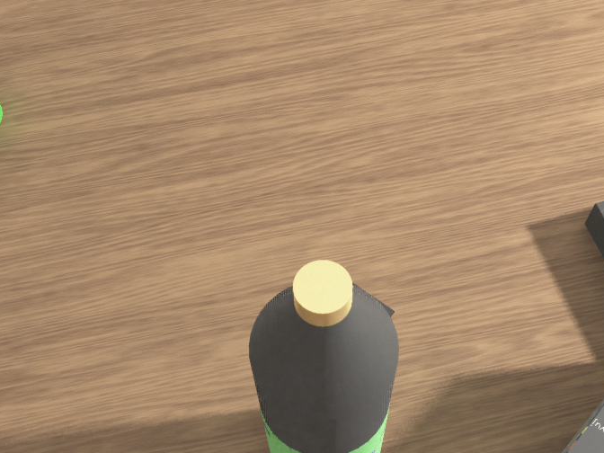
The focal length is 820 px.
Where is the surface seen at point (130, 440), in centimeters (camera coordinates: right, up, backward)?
(-14.4, -18.1, -68.8)

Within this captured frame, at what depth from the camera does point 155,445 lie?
2.250 ft

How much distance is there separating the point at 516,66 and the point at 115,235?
462mm

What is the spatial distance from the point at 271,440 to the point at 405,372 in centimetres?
19.1

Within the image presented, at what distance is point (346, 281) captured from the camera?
1.350 feet

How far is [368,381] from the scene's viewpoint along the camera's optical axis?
1.481ft

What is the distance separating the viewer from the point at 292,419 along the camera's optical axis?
46.8 centimetres

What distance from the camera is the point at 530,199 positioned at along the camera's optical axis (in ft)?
2.621

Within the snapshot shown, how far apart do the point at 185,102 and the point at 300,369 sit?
0.498 metres

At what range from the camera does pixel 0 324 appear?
0.746 meters

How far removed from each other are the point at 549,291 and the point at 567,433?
131mm

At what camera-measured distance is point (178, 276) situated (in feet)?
2.516

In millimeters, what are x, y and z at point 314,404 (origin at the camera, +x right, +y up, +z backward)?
(7, -98, -451)

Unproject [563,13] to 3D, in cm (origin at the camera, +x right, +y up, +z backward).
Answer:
(29.5, 24.1, -92.4)

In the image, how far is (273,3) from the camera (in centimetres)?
94.6

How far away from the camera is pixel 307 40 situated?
91.4 centimetres
